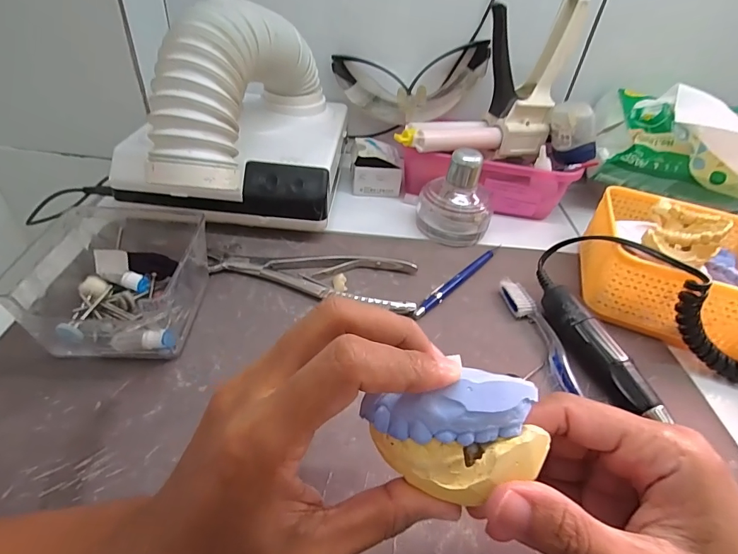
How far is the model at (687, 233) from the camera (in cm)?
33.6
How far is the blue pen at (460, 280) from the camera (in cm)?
36.1
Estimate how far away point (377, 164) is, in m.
0.453
